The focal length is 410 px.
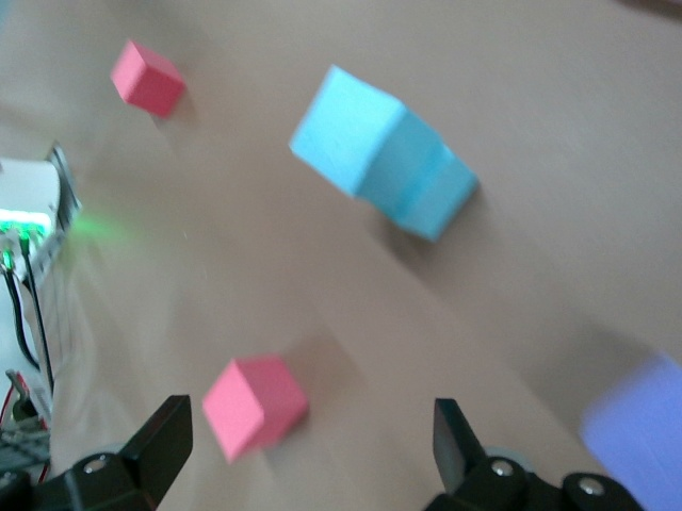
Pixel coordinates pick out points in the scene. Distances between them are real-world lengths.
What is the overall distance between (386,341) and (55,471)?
626 millimetres

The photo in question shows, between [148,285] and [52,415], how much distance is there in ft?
1.053

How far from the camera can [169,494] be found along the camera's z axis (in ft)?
1.599

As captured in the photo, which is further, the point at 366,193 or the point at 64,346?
the point at 64,346

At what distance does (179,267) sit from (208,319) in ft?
0.280

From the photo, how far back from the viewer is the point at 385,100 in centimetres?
22.4

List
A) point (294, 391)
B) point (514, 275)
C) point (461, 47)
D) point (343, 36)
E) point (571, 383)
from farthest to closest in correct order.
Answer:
point (343, 36), point (294, 391), point (461, 47), point (514, 275), point (571, 383)

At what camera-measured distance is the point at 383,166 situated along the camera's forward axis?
0.238 m

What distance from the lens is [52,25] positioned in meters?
0.808

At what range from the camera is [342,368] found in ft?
1.203

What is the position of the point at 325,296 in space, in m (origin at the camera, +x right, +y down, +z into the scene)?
(-0.017, 0.037, 0.384)

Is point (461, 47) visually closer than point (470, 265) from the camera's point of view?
No

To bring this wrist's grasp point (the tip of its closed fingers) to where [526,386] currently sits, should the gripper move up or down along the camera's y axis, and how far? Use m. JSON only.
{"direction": "down", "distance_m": 0.030}

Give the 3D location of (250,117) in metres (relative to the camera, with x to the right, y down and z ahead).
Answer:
(-0.105, -0.158, 0.465)

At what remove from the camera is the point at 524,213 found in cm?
29.5

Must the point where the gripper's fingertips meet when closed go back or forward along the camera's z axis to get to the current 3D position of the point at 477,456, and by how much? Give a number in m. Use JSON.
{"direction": "back", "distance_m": 0.051}

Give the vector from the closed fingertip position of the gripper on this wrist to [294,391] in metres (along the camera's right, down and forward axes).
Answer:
(-0.034, 0.063, 0.211)

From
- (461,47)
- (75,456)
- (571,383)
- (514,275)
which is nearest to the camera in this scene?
(571,383)

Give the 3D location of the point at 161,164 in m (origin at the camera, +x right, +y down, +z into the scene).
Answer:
(-0.247, -0.126, 0.556)

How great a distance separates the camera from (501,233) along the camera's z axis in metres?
0.302

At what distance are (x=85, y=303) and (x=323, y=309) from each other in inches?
18.12

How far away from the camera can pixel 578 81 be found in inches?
11.15

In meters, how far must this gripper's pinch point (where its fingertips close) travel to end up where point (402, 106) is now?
0.157

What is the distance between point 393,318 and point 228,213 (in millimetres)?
237

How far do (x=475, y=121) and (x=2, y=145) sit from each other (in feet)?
3.452

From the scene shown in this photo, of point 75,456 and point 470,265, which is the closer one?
point 470,265

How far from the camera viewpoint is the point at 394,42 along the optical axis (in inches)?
14.54
